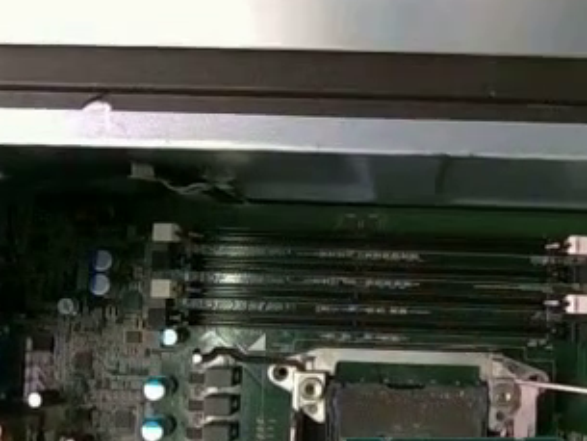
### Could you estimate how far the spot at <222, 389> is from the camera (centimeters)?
28.7cm

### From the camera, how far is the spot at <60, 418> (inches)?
11.7in

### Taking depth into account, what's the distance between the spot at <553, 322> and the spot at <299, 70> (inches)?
6.7in

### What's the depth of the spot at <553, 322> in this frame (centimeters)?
26.6cm

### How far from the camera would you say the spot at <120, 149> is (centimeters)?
14.8cm

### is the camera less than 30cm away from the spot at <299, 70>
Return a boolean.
true

